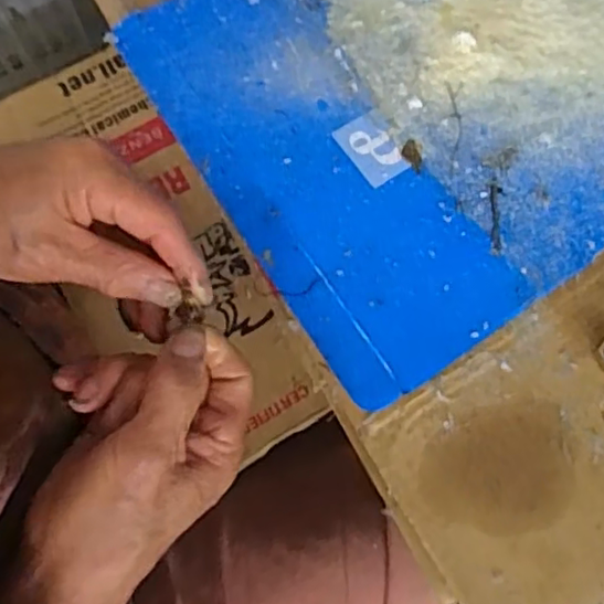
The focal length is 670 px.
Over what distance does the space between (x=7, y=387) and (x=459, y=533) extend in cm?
22.9

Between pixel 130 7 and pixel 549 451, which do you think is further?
pixel 130 7

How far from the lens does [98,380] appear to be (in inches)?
12.91

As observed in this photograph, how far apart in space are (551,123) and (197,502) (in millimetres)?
283

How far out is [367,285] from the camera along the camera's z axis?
365mm

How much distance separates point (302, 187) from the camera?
0.39 metres

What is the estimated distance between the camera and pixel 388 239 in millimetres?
371

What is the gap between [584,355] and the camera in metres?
0.34

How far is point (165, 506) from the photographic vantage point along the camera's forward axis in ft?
1.02

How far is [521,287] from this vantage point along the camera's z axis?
0.35m

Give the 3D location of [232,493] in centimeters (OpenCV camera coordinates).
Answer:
(-4.1, 11.8, 45.1)

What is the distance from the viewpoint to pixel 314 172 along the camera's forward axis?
1.282 ft

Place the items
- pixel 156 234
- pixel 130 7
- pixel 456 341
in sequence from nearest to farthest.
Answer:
pixel 156 234 → pixel 456 341 → pixel 130 7

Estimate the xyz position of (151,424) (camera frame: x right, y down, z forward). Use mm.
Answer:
(-63, 51, 308)

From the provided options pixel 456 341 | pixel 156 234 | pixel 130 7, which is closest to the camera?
pixel 156 234

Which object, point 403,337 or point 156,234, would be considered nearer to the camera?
point 156,234

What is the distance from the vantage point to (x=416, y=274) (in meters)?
0.36

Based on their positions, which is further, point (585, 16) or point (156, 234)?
point (585, 16)

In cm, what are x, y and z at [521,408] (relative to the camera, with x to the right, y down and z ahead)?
(11.4, 5.4, 34.1)

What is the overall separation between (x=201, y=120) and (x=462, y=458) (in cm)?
24.8

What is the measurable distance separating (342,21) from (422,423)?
0.26 meters

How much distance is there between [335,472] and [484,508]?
0.13 metres

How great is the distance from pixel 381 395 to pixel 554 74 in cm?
22.4
